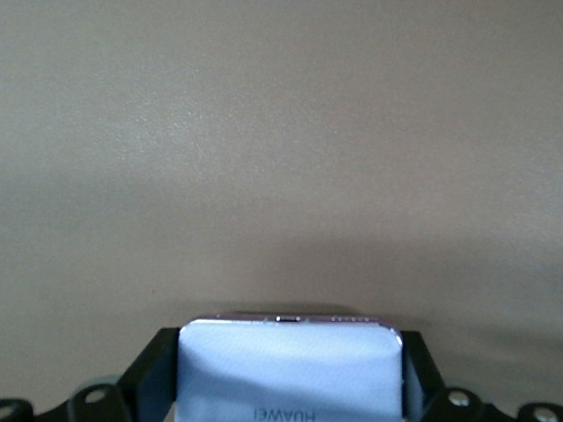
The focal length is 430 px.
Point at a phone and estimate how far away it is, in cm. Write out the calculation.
Pixel: (271, 383)
Edges: (178, 384), (402, 384)
Apparent size = 402 - 178 = 224 px
Physical size ≈ 7.1 cm
Depth = focal length × physical size / apparent size = 430 × 7.1 / 224 = 13.6 cm
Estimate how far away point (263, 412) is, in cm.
13.4
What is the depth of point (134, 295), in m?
0.169
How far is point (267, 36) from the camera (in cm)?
16.8
